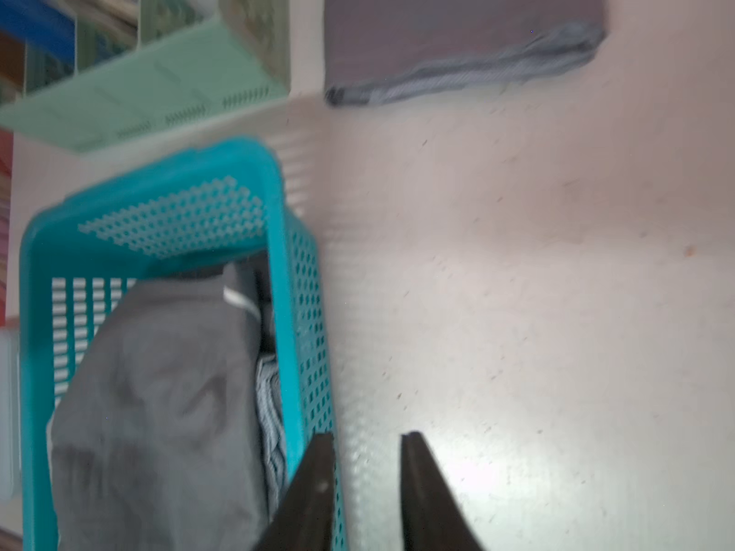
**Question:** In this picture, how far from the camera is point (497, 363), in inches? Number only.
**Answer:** 9.1

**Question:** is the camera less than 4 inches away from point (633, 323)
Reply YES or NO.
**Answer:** NO

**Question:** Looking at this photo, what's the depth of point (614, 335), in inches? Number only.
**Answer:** 8.1

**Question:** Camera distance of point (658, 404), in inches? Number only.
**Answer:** 7.7

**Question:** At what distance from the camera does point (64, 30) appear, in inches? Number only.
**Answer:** 12.1

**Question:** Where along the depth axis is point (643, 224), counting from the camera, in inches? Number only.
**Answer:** 8.0

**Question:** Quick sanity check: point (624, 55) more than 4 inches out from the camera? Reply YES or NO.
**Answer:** YES

